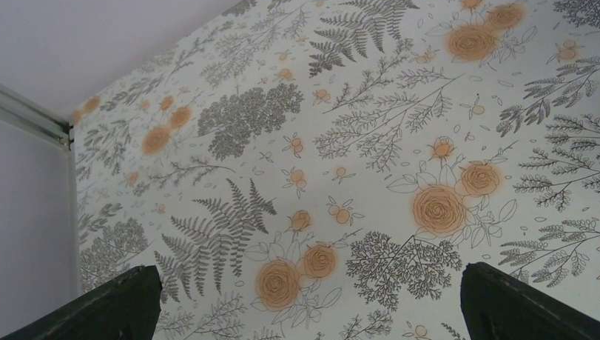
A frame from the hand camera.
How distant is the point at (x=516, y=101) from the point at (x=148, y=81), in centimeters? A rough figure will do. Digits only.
44

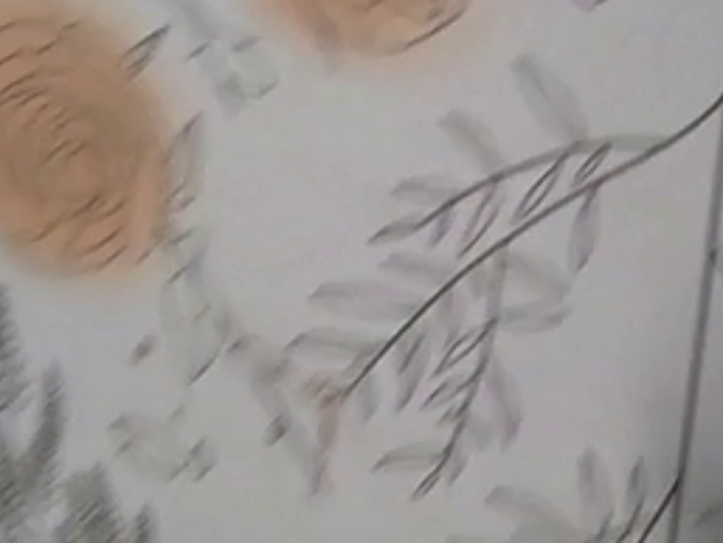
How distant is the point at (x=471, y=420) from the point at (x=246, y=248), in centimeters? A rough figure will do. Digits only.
3

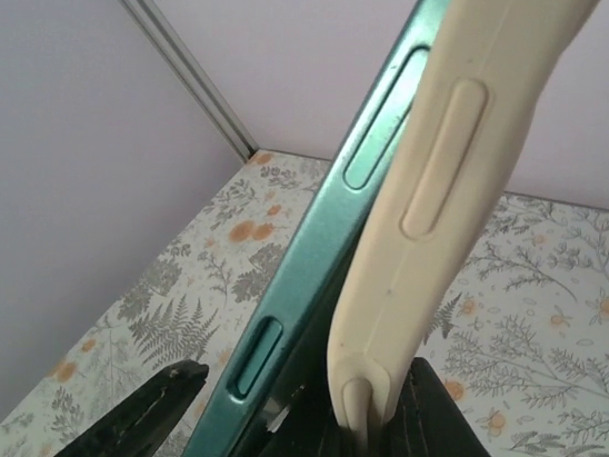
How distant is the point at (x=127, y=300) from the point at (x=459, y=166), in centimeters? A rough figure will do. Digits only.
72

